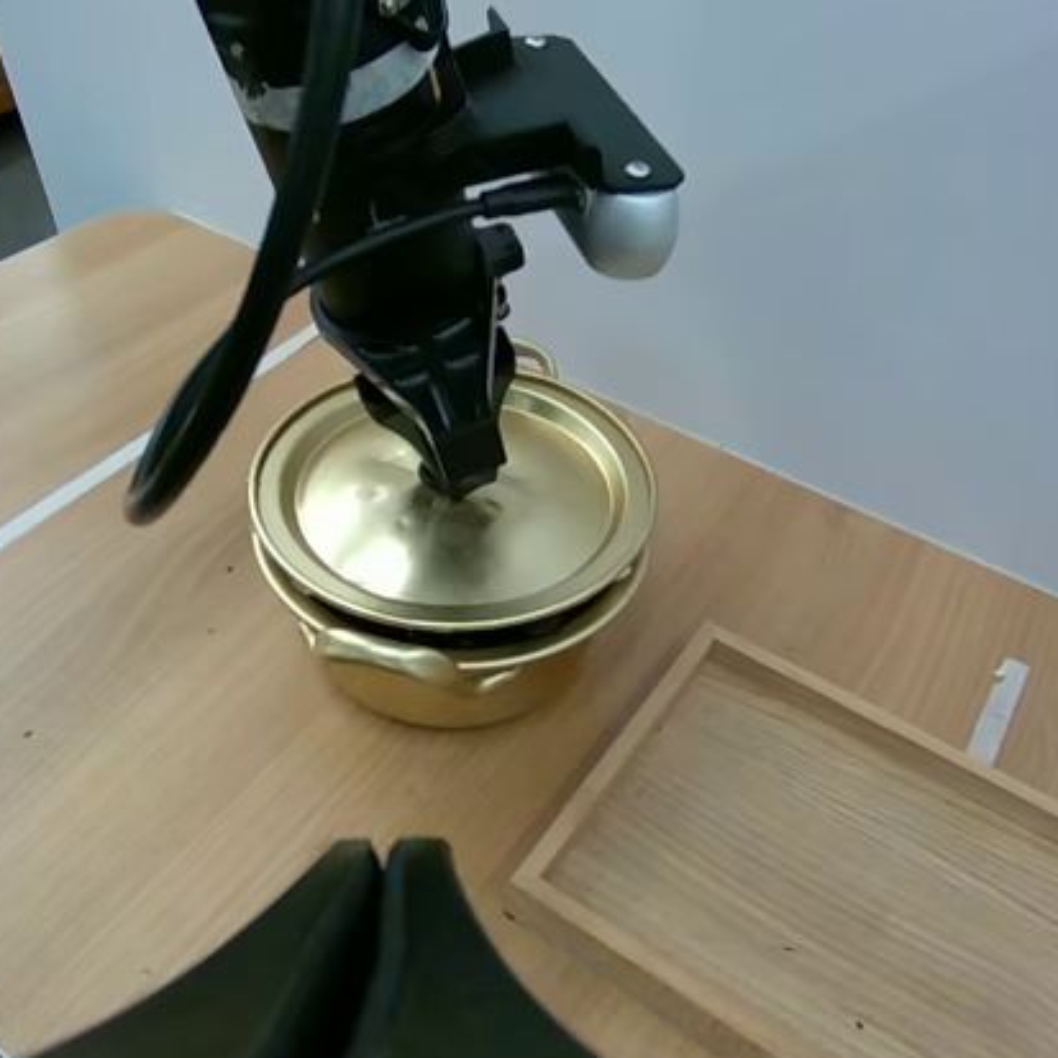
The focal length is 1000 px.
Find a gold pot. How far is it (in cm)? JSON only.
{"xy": [452, 616], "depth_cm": 36.0}
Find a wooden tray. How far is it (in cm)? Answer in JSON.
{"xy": [1038, 1015], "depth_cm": 35.1}
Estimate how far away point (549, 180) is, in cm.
28.9
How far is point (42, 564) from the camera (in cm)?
48.2
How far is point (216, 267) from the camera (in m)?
0.68
